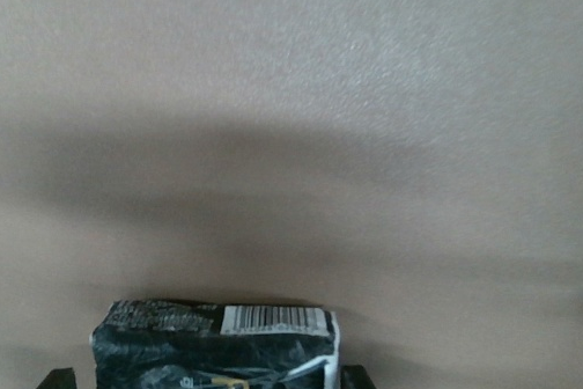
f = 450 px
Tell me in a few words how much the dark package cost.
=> Can't tell from the photo.
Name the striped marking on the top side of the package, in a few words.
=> A black-and-white barcode.
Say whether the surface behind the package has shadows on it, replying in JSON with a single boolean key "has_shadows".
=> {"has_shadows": true}
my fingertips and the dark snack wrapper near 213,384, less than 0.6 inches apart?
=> no
